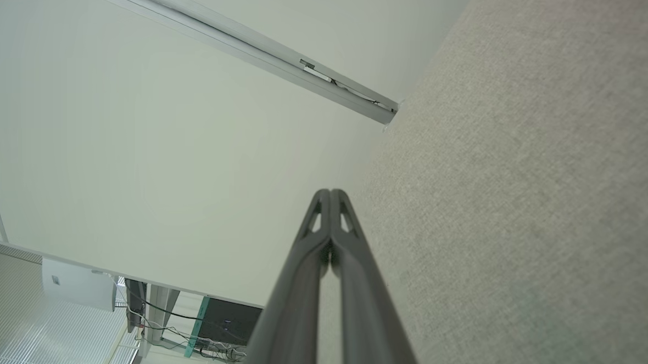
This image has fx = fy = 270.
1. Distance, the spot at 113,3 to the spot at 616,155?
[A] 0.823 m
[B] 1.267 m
[A]
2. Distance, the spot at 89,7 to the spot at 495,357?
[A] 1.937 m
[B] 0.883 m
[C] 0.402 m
[B]
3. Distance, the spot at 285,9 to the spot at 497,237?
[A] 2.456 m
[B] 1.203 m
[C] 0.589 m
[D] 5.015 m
[C]
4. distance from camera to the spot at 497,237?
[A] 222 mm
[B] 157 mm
[B]
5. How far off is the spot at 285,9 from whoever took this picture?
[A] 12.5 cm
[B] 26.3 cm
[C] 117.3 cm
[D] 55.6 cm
[D]
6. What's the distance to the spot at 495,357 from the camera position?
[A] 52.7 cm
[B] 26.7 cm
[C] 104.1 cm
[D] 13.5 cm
[D]
